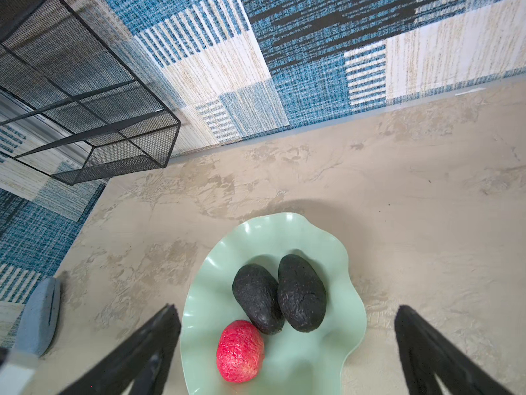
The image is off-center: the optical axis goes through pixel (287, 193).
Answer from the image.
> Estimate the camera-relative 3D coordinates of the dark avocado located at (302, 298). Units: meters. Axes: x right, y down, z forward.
0.017, 0.110, 0.251
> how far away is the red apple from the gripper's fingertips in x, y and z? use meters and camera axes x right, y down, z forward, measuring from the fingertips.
-0.051, 0.110, 0.159
